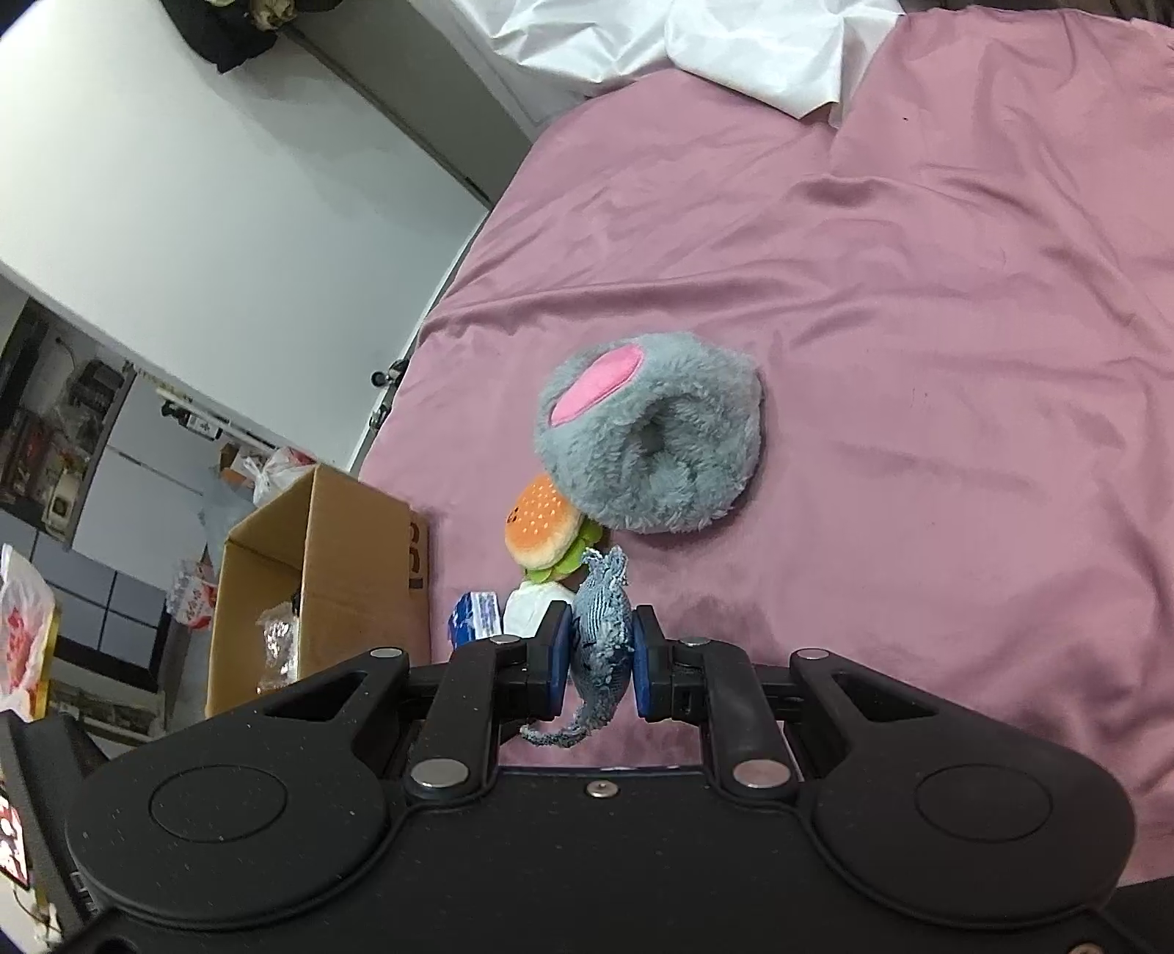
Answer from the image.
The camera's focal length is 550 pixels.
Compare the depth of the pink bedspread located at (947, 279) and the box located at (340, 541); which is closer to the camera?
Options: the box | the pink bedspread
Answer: the pink bedspread
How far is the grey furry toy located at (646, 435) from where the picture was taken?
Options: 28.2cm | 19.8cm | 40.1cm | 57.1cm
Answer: 19.8cm
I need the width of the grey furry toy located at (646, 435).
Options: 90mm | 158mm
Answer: 90mm
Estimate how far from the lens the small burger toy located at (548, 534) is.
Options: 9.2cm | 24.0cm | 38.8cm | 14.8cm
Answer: 24.0cm
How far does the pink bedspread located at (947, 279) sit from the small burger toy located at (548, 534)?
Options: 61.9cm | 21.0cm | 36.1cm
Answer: 21.0cm
